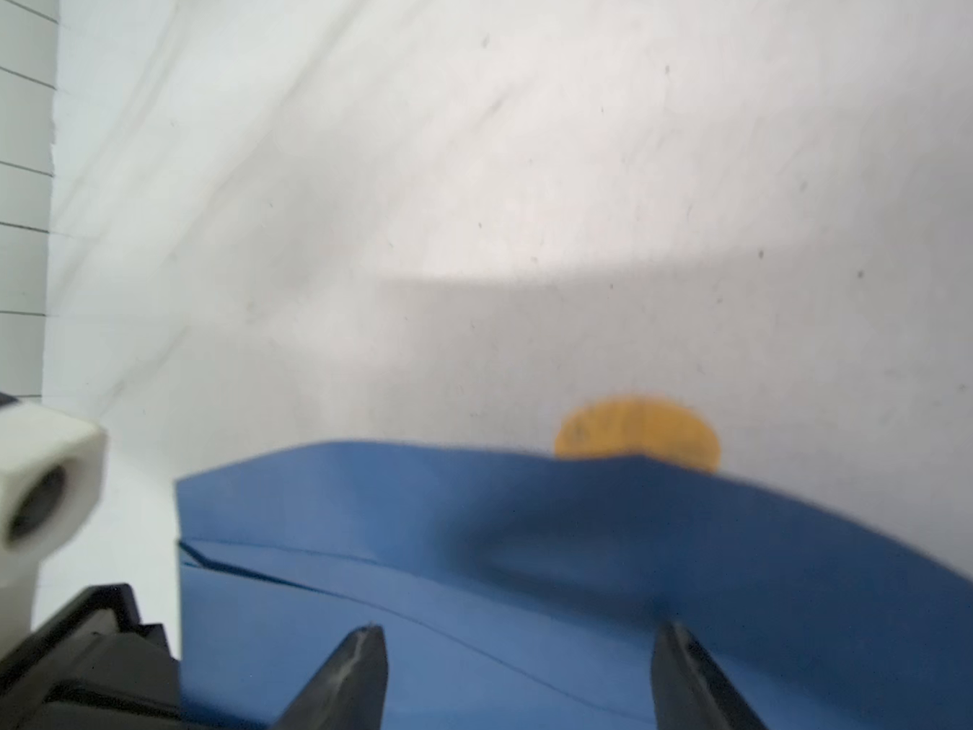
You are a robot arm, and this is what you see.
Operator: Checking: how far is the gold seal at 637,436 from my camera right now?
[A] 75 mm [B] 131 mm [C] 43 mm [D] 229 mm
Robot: B
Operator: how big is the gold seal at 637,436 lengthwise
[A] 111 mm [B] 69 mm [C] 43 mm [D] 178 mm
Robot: C
